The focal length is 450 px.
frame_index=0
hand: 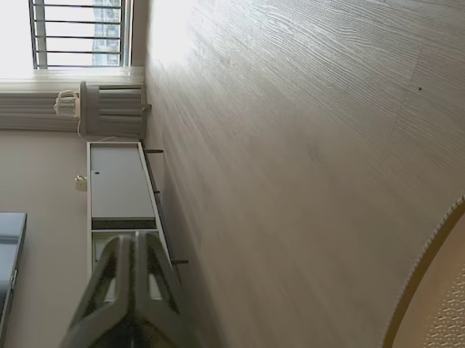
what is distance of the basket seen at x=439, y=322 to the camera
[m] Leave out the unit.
0.53
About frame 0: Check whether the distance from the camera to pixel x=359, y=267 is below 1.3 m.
yes
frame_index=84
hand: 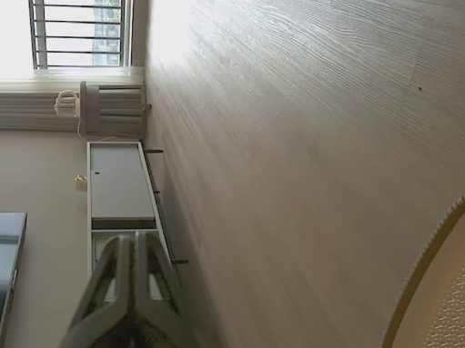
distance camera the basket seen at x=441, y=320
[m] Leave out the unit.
0.53
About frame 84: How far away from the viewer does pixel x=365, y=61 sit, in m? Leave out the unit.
0.85
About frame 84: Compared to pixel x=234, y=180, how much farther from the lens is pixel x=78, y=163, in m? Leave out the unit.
1.50
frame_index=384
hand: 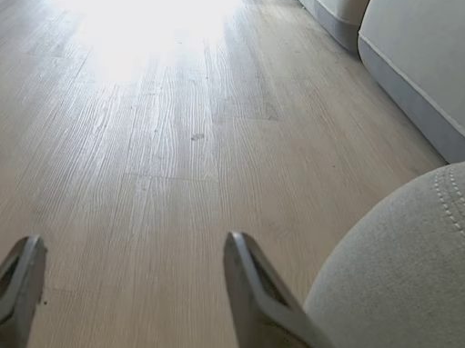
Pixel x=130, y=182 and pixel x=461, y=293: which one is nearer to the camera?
pixel x=461, y=293
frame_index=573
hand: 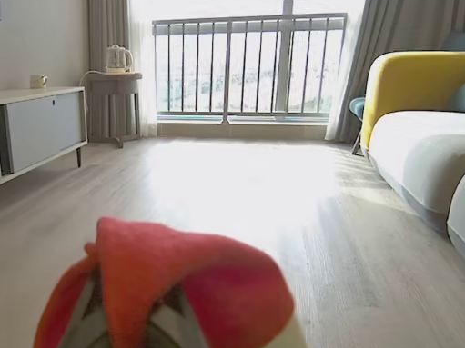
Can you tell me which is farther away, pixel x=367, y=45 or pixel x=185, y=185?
pixel x=367, y=45
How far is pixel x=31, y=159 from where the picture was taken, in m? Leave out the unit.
1.90
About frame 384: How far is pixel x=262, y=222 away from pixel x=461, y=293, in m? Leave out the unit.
0.52
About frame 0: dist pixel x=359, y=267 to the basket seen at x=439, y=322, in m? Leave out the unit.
0.36
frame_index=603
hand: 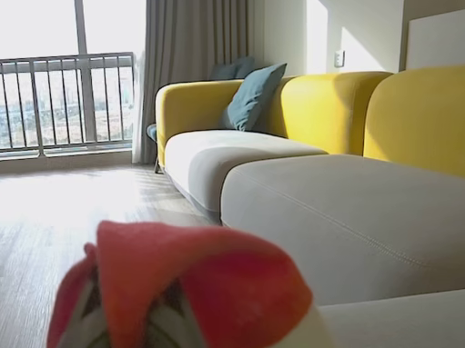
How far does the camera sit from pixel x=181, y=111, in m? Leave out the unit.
2.83
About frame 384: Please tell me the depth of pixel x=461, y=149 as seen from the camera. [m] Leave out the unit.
0.91
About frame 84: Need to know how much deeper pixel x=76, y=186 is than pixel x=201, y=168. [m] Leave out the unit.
0.76
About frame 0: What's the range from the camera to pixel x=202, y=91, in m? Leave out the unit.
1.88
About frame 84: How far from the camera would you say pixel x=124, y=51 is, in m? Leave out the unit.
3.47
